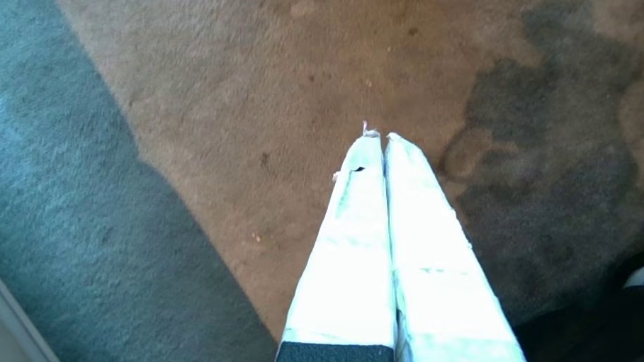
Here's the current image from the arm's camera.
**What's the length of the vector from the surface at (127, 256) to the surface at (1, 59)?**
27.0 cm

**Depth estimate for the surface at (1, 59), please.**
53.7 cm

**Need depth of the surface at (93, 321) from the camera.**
59.2 cm

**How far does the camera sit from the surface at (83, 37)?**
52.5 cm

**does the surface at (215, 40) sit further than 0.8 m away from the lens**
nope

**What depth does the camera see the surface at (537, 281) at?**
53.8 cm

